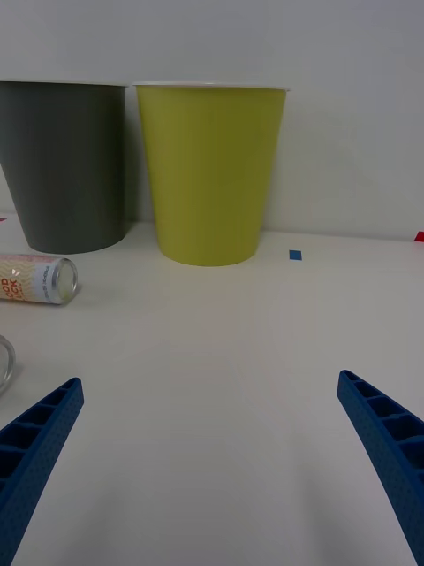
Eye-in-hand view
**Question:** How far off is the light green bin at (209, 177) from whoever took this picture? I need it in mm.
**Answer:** It's 432 mm away.

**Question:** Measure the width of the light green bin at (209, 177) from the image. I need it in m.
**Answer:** Around 0.169 m across.

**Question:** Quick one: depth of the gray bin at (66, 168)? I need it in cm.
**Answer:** Roughly 45.7 cm from the viewpoint.

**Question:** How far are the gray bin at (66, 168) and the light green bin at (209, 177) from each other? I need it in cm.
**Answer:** Just about 19.3 cm.

